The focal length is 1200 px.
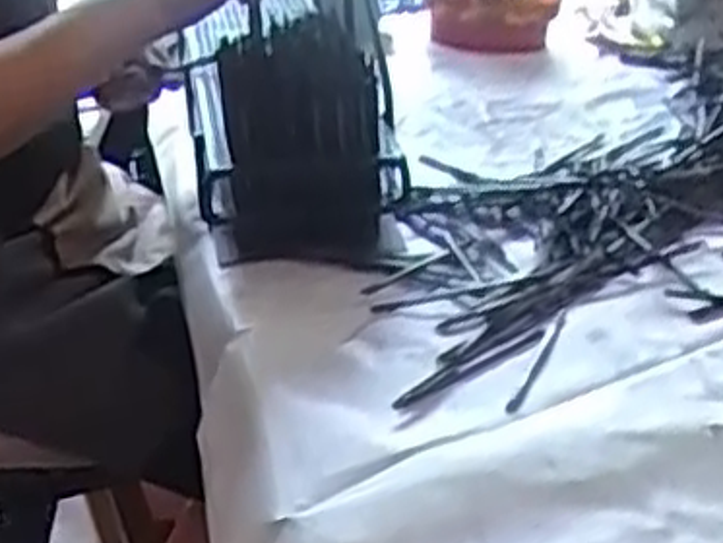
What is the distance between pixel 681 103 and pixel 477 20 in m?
0.279

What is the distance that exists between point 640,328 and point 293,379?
232 mm

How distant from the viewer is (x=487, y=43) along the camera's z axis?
55.15 inches

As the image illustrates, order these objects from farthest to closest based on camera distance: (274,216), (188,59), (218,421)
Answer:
1. (188,59)
2. (274,216)
3. (218,421)

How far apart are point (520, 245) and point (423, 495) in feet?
1.080

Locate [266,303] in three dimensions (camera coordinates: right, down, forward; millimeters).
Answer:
(-66, 22, 834)

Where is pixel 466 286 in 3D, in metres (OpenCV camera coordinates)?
(0.071, 0.010, 0.827)

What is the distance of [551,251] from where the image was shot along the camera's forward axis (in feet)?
2.868

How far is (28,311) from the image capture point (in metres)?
0.898

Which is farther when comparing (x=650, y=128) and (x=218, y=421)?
(x=650, y=128)

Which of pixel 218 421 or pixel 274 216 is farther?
pixel 274 216

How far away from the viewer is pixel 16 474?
950mm

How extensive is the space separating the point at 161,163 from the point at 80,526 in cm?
42.1

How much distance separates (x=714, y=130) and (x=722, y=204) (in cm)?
18.0

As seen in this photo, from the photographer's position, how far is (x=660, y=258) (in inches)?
34.22

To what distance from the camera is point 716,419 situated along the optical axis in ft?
2.231

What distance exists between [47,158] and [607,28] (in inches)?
32.21

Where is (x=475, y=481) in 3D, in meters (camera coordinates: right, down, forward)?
(0.059, 0.108, 0.617)

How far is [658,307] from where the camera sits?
0.816 meters

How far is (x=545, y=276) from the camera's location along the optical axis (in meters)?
0.843

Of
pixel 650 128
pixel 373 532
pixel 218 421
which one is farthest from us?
pixel 650 128

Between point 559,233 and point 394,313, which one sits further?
point 559,233

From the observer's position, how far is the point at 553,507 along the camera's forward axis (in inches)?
23.75
